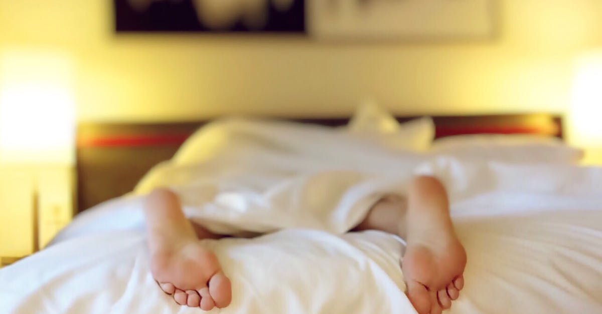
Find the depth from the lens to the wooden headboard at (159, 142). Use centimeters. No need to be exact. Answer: 330 cm
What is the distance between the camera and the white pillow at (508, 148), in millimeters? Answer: 3063 mm
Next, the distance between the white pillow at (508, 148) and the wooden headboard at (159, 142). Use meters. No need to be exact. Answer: 1.20 m
